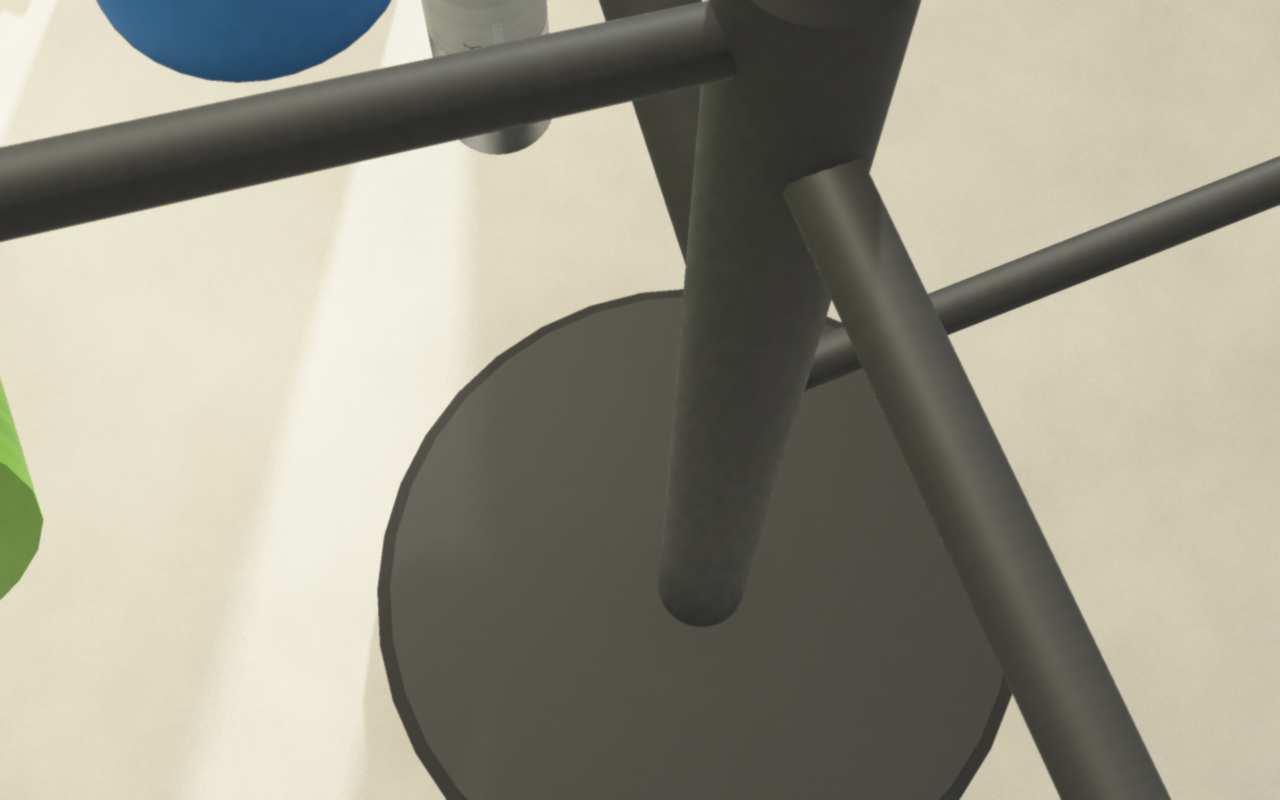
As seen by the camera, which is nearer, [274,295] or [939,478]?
[939,478]

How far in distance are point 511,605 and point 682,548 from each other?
0.213 ft

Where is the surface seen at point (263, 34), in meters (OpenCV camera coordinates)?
(-0.082, -0.079, 0.387)

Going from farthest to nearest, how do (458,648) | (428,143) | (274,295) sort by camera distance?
(274,295) > (458,648) > (428,143)

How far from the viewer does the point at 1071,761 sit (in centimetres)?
13.9

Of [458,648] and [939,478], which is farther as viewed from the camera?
[458,648]

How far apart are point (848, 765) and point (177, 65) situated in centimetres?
21.4

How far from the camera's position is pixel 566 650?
35.0 cm

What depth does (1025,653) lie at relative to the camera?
0.142m

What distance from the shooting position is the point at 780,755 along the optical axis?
1.127 feet

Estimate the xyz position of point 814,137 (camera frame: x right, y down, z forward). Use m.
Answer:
(0.015, -0.022, 0.151)

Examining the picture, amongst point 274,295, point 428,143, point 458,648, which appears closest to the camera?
point 428,143

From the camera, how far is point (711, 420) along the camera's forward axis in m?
0.229

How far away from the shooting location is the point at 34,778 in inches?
13.96

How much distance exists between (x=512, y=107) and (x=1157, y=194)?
289 millimetres

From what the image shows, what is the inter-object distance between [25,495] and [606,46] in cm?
8.6

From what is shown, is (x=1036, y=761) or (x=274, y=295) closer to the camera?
(x=1036, y=761)

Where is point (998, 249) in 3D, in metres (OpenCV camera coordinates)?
(0.079, -0.033, 0.393)

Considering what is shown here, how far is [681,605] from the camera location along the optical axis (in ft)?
1.109

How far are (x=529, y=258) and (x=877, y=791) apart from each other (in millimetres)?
137

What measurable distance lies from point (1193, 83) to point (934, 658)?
15.2 cm

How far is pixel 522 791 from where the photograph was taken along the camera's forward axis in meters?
0.341

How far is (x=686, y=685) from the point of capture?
348 mm
